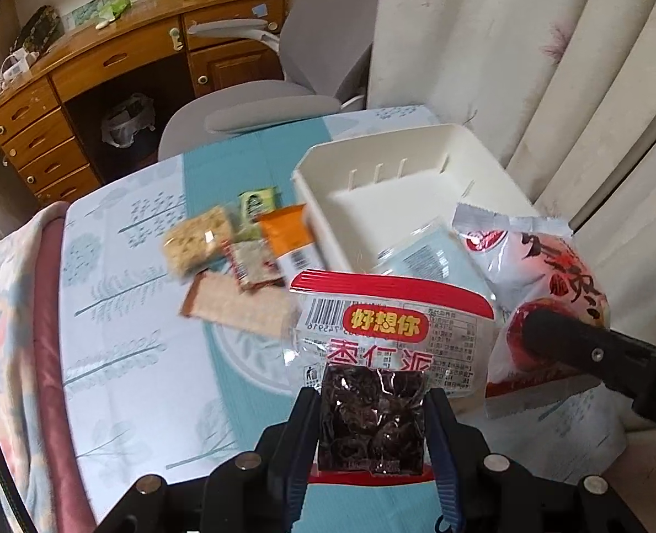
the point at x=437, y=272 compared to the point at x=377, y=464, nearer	the point at x=377, y=464
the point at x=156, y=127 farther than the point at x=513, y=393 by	1266 mm
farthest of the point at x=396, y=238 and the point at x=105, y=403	the point at x=396, y=238
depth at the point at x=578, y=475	265 mm
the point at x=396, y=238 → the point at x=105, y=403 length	401 mm
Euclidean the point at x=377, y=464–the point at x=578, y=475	370 mm
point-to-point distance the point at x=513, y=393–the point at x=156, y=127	1735 mm
